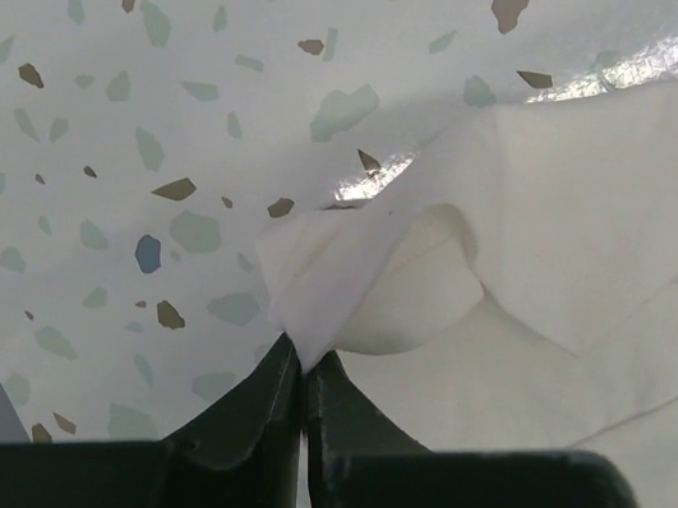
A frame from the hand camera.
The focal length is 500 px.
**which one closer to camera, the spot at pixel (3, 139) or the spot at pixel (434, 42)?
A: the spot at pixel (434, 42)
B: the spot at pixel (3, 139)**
A

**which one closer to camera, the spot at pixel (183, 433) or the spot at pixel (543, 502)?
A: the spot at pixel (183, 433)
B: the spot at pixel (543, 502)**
B

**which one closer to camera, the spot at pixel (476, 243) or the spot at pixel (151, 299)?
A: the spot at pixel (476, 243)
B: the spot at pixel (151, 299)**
A

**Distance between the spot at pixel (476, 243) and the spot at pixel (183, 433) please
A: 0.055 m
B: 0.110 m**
B

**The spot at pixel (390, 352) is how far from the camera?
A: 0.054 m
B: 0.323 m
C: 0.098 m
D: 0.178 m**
D

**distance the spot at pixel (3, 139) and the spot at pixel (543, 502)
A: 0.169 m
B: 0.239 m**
B

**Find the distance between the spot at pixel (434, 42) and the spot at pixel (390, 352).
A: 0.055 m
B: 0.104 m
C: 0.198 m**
B

